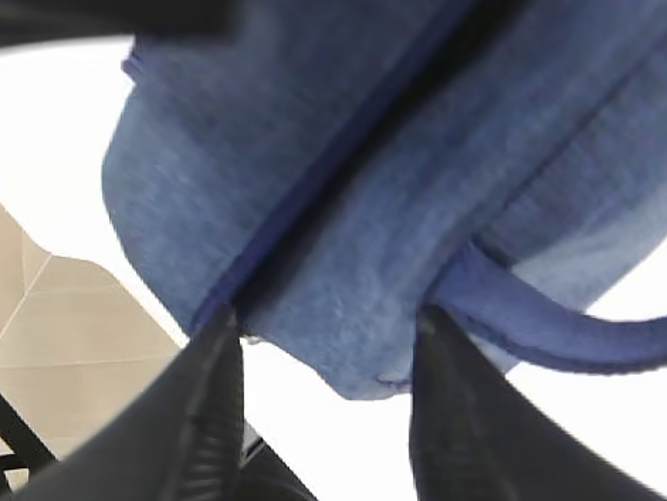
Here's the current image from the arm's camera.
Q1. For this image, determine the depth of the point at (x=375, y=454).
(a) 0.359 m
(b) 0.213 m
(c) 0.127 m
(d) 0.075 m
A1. a

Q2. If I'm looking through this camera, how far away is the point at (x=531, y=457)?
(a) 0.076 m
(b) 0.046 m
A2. a

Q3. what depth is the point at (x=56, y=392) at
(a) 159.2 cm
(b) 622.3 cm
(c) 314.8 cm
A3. a

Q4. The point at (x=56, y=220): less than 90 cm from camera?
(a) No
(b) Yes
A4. b

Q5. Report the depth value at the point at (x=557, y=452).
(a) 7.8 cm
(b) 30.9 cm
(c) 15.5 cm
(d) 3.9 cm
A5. a

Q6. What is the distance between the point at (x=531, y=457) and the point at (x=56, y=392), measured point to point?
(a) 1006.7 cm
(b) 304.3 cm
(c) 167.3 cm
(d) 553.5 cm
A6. c

